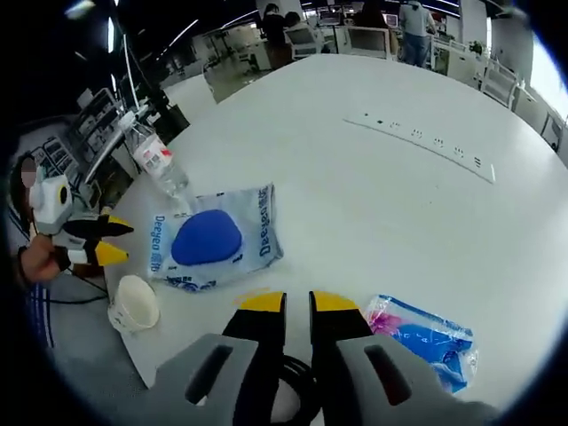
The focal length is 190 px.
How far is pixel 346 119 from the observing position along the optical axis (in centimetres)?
30.4

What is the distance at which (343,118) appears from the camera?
0.309 meters

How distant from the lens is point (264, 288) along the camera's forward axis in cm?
17.7

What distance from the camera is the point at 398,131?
26.0 centimetres

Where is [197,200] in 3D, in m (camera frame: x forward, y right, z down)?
(0.250, -0.137, -0.012)

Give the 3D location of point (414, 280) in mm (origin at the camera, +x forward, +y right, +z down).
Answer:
(144, 120, 70)

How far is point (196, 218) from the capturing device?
23.3cm

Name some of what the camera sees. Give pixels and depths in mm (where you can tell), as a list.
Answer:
- sachet (426, 337): 102 mm
- cable (297, 382)
- cup (135, 303)

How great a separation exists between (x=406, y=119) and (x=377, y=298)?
0.314 m

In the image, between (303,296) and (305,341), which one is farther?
(303,296)

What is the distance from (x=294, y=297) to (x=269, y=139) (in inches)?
10.22

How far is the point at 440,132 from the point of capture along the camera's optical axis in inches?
9.50

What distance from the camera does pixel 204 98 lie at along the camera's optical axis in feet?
5.131

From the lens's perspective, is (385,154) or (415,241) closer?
(415,241)

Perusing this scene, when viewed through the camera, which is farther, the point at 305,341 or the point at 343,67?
the point at 343,67

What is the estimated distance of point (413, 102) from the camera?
30.8cm

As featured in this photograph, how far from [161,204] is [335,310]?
352 mm

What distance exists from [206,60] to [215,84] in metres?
0.746
